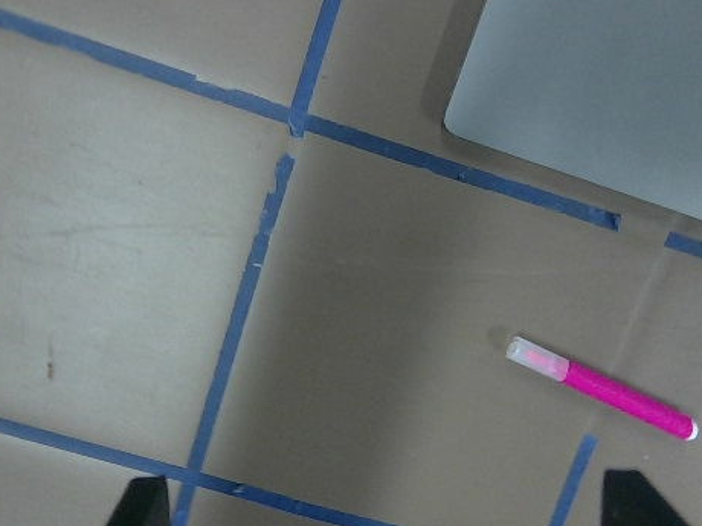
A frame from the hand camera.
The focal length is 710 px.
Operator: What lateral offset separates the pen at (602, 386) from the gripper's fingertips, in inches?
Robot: 6in right
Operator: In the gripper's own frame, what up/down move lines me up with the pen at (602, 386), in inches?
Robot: 3in down
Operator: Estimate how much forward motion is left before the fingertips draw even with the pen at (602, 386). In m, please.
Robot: roughly 0.28m
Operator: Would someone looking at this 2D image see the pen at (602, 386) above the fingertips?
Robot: yes
